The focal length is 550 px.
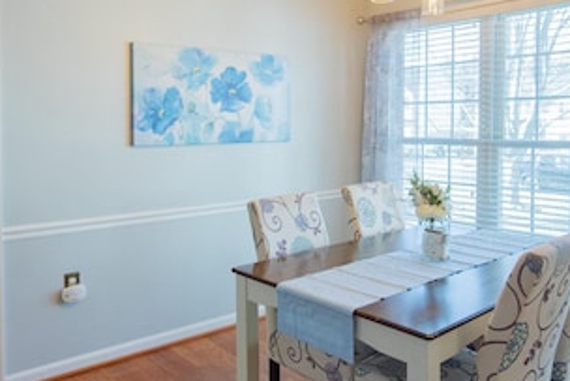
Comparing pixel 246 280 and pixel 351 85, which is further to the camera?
pixel 351 85

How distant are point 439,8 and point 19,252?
231 centimetres

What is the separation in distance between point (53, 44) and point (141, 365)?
1823 mm

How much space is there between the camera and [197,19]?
10.7 feet

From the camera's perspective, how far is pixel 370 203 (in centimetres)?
300

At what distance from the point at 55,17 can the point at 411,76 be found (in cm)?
247

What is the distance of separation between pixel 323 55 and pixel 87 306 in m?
2.35

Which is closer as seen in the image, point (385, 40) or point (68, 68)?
point (68, 68)

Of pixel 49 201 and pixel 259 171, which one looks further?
pixel 259 171

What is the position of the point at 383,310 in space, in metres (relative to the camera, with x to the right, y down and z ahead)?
(0.31, 0.37, 1.80)

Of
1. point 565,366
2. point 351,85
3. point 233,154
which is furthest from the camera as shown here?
point 351,85

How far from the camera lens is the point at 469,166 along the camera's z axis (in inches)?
147

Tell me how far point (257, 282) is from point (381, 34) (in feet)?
8.34

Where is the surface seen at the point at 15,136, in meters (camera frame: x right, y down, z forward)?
(-1.35, -0.28, 2.65)

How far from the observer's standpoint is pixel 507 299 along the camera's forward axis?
1602 mm

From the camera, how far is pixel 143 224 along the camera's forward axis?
320cm

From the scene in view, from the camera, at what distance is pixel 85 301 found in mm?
3016

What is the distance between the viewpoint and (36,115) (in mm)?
2708

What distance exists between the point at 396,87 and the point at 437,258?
1923 mm

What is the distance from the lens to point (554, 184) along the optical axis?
332 cm

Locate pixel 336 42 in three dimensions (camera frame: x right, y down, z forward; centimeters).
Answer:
(39, -113, 408)

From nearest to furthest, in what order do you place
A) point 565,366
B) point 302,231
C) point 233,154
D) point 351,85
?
point 565,366
point 302,231
point 233,154
point 351,85

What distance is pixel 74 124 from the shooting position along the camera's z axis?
112 inches
